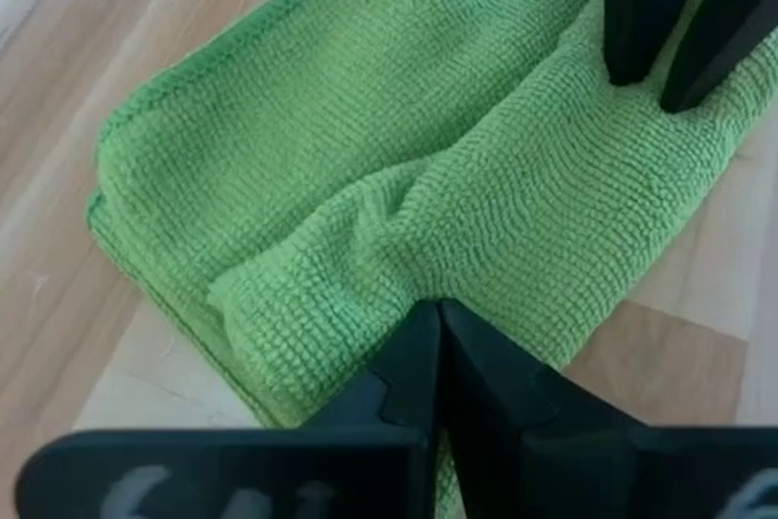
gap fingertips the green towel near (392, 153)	4 cm
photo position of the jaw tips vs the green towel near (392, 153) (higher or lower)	lower
